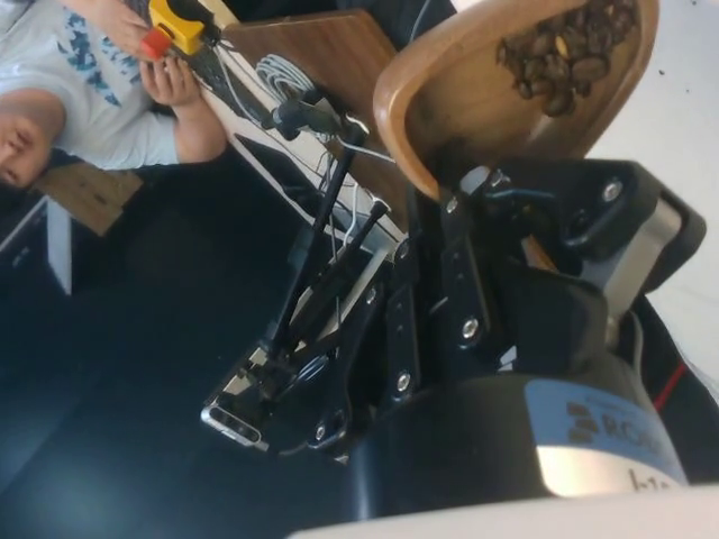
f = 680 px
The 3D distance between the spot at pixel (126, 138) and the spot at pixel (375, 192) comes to 0.82 m.
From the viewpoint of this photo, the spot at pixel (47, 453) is 2.40 m away.
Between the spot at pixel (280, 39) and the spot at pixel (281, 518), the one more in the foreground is the spot at pixel (280, 39).
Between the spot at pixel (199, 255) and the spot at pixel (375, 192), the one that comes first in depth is the spot at pixel (375, 192).
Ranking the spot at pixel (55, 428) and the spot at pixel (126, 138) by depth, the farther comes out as the spot at pixel (55, 428).
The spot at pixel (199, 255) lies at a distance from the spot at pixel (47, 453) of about 0.88 m.
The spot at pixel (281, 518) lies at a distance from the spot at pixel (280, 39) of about 1.17 m.
